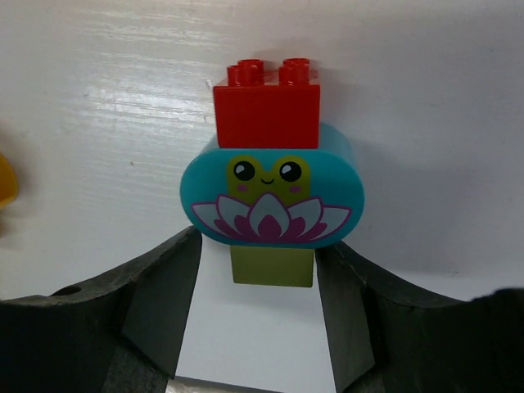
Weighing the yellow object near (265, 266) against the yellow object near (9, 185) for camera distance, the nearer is the yellow object near (265, 266).
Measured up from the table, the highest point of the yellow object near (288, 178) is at 36 mm.
